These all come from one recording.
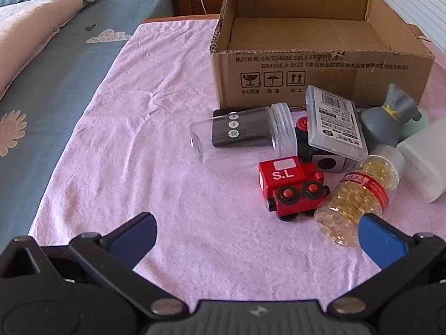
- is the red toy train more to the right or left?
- right
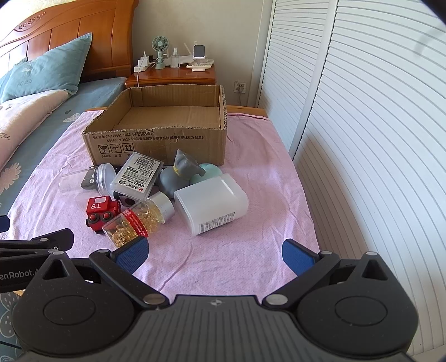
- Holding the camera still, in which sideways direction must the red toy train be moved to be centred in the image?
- right
